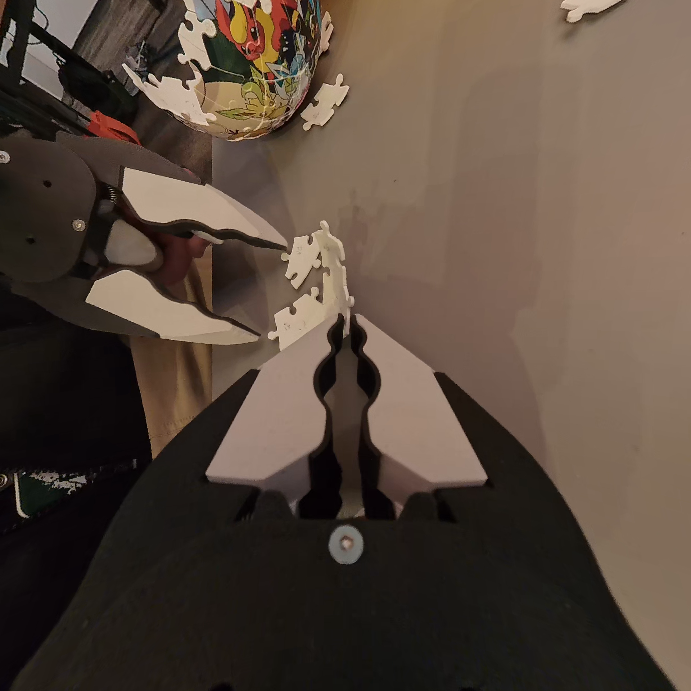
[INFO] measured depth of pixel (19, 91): 60.7 inches.
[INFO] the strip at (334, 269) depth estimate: 6.1 inches.
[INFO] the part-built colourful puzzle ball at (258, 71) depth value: 6.2 inches.
